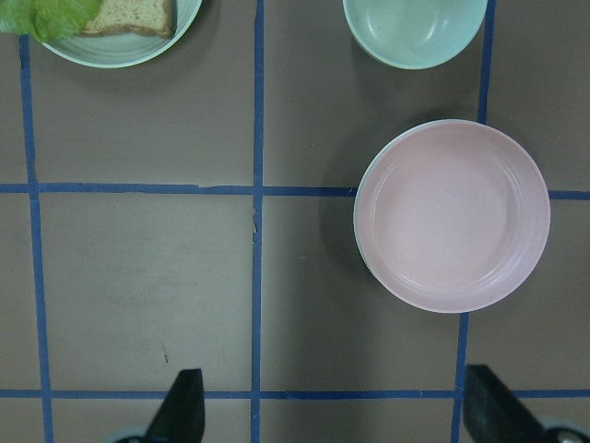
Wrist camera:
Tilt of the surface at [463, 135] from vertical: 49 degrees
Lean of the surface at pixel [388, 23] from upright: 88 degrees
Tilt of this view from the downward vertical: 8 degrees
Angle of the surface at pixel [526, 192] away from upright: 48 degrees
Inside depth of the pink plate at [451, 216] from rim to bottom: 3 centimeters
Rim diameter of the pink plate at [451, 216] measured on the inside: 20 centimeters
